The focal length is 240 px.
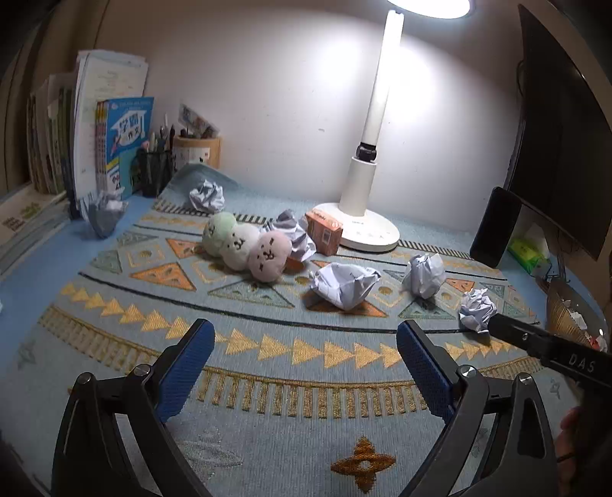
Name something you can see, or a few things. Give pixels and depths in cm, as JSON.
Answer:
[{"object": "patterned mat", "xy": [267, 382], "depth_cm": 14.9}, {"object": "lamp", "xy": [363, 225], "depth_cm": 37.5}]

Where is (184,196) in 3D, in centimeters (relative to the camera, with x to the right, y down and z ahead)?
(-20.9, -10.2, 36.6)

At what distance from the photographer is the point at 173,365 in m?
0.069

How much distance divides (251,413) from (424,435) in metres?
0.127

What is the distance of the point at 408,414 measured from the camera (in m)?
0.135

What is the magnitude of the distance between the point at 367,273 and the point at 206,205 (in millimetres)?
268

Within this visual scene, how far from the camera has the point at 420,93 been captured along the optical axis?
13.29 inches

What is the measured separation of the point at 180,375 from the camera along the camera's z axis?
0.236ft

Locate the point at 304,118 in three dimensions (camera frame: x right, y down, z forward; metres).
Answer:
(0.002, -0.254, 0.386)

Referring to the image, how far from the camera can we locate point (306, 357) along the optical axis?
0.174m

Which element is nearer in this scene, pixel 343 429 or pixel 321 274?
pixel 343 429

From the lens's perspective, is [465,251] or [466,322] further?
[465,251]

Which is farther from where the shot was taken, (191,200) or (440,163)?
(440,163)

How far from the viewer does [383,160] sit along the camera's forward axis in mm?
420

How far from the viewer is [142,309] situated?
6.88 inches

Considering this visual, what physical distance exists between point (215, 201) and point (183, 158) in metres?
0.103

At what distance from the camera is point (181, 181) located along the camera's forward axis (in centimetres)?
35.2

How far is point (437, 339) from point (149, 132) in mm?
613
